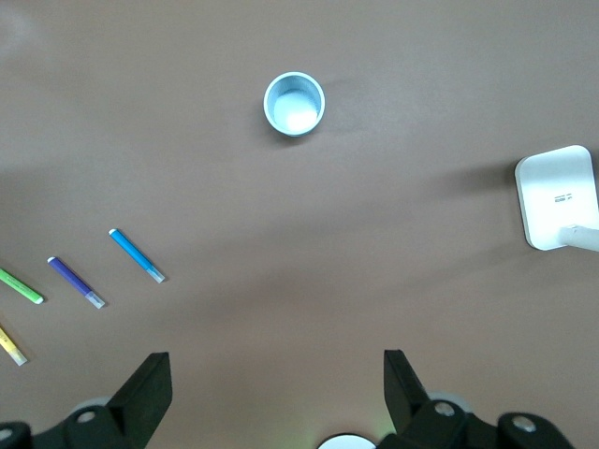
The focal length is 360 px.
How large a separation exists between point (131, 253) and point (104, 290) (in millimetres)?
103

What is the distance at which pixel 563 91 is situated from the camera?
601 millimetres

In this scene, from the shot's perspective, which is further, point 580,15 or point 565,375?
point 565,375

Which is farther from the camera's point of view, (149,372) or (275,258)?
(275,258)

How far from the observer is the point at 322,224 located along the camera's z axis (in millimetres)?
655

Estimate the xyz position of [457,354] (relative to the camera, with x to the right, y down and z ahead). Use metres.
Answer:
(0.296, 0.246, 0.684)

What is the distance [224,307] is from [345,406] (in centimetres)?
31.0

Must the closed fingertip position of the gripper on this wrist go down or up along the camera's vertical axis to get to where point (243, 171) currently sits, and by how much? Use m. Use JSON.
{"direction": "up", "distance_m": 0.157}

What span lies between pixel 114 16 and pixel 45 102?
0.647ft

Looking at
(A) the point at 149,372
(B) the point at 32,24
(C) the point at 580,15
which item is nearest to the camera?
(A) the point at 149,372

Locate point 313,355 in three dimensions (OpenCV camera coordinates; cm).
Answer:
(2.2, 25.1, 69.7)

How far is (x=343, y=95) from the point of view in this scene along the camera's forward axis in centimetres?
61.7

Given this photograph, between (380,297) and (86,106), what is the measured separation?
24.95 inches

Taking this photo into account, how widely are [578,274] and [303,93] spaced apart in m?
0.59

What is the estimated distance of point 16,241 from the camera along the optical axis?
68.5 centimetres

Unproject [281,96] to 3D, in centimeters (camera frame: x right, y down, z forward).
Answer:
(-3.5, -21.9, 61.4)

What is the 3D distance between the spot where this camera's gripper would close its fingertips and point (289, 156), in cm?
50.8

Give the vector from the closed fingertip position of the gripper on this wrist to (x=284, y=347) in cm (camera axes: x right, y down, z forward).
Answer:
(-2.3, 17.5, 53.3)

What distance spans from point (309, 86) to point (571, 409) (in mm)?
773

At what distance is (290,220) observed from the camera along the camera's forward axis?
0.66 metres

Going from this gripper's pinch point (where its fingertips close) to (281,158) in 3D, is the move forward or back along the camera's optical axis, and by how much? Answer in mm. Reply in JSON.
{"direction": "forward", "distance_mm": 475}

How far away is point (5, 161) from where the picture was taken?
661 mm

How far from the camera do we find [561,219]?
61.9 cm

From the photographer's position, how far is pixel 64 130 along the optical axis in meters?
0.65

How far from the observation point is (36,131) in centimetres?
65.0

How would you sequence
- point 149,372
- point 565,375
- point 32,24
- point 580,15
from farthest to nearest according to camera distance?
point 565,375
point 32,24
point 580,15
point 149,372

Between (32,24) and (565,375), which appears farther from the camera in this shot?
(565,375)
